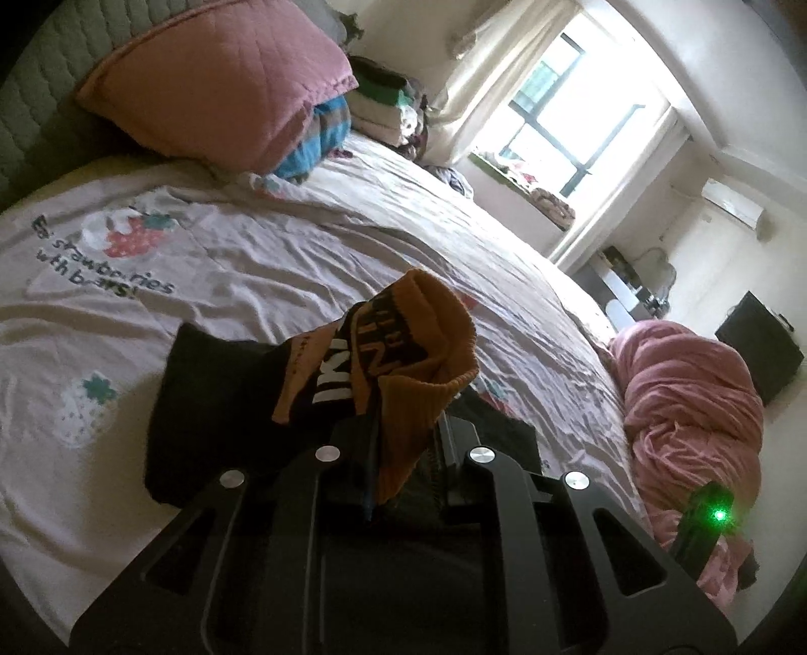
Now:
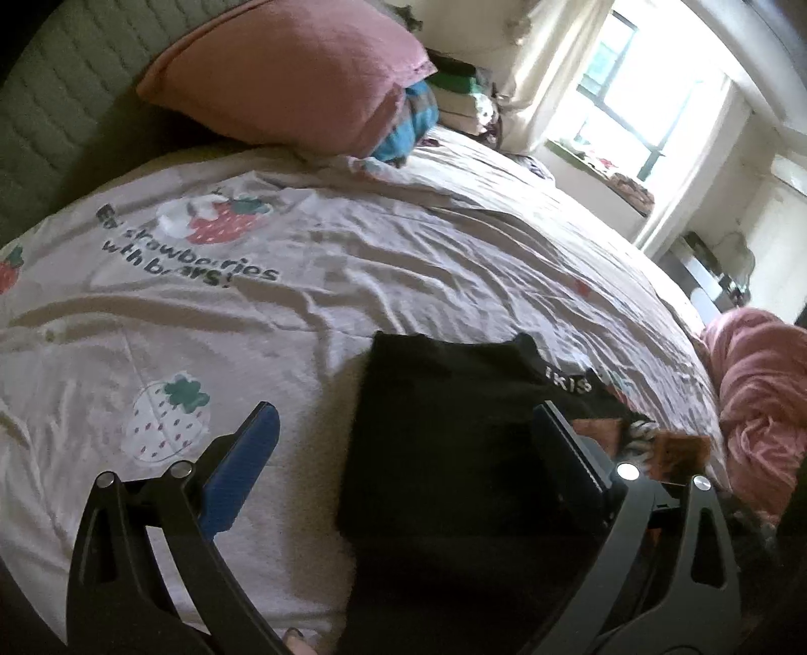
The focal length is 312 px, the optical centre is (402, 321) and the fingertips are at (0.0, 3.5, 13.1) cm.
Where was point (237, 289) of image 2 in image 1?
[140, 301]
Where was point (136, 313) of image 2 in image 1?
[61, 320]
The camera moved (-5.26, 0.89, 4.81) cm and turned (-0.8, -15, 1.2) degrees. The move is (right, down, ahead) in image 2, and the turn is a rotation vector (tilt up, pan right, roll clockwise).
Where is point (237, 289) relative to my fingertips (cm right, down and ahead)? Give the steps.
In image 1: (140, 301)
Lens distortion: too large to triangulate
Estimated depth ~ 24.8 cm
Right of the camera ~ -14.7 cm
Down from the camera ~ -2.8 cm
Offset = (right, down, depth) - fingertips = (-14.7, -2.8, 24.8) - (0.0, 3.5, 13.1) = (-14.7, -6.3, 11.7) cm
Between the fingers? no
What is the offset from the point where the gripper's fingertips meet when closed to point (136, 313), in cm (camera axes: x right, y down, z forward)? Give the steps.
In image 1: (61, 320)
Lens distortion: too large to triangulate
Estimated depth ~ 18.7 cm
Right of the camera ~ -22.0 cm
Down from the camera ~ -0.7 cm
Offset = (right, down, depth) - fingertips = (-22.0, -0.7, 18.7) - (0.0, 3.5, 13.1) = (-22.0, -4.2, 5.6) cm
Between the fingers? no
